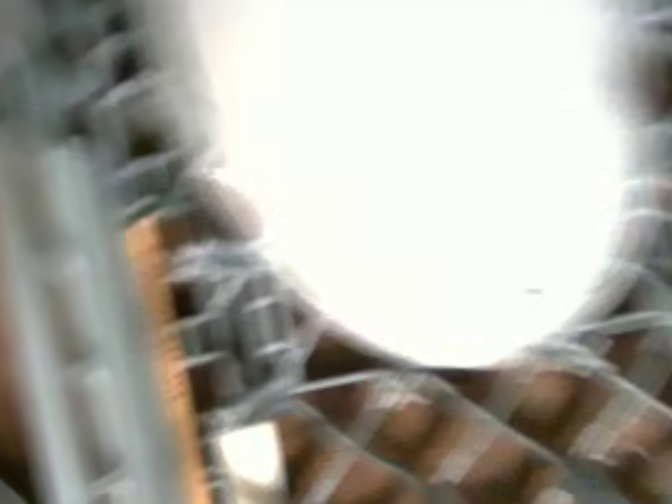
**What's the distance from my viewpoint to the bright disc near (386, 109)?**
I'd estimate 17.9 centimetres.

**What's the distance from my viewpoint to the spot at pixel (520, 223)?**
I'd estimate 20.6 centimetres.

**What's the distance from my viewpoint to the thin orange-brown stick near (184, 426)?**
I'd estimate 32.0 centimetres.

